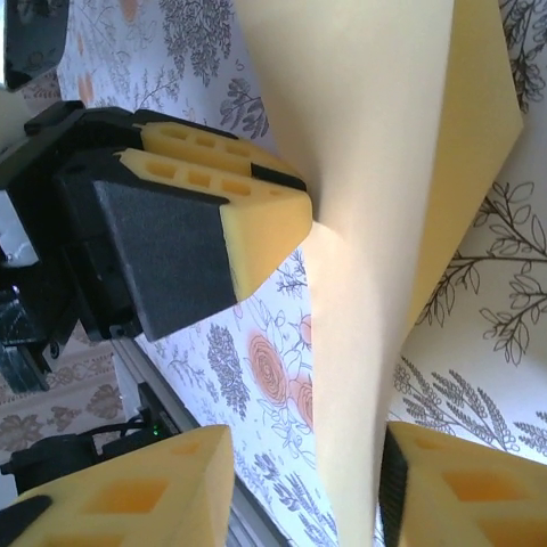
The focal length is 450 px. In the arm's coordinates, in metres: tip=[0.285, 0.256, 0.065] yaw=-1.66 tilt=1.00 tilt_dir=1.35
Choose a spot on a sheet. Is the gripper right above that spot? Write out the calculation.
Sheet: pixel (529, 359)
Spot straight below the gripper: (469, 366)
Offset right in the image: about 0.016 m
Offset up in the image: about 0.009 m
Image right, in the arm's axes = (cos(yaw), sin(yaw)) = (cos(-1.66), sin(-1.66)) = (-0.089, -0.996)
Image up, in the arm's axes = (-sin(yaw), cos(yaw)) = (0.996, -0.089)
Move = offset right * image right + offset up * image up = 0.016 * (-0.089, -0.996) + 0.009 * (0.996, -0.089) = (0.008, -0.017) m
New position = tip + move = (0.285, 0.256) + (0.008, -0.017) = (0.293, 0.239) m
Length of the move = sqrt(0.008^2 + (-0.017)^2) = 0.019 m
Lined up (within 0.02 m)? 0.019 < 0.02, so yes
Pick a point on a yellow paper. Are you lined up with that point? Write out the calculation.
Yellow paper: pixel (357, 84)
Spot straight below the gripper: (469, 366)
Offset right in the image: about -0.045 m
Offset up in the image: about 0.074 m
Image right, in the arm's axes = (cos(yaw), sin(yaw)) = (cos(-1.66), sin(-1.66)) = (-0.089, -0.996)
Image up, in the arm's axes = (-sin(yaw), cos(yaw)) = (0.996, -0.089)
Move = offset right * image right + offset up * image up = -0.045 * (-0.089, -0.996) + 0.074 * (0.996, -0.089) = (0.078, 0.038) m
New position = tip + move = (0.285, 0.256) + (0.078, 0.038) = (0.363, 0.294) m
Length of the move = sqrt(0.078^2 + 0.038^2) = 0.087 m
Lined up (within 0.02 m)? 0.087 >= 0.02, so no
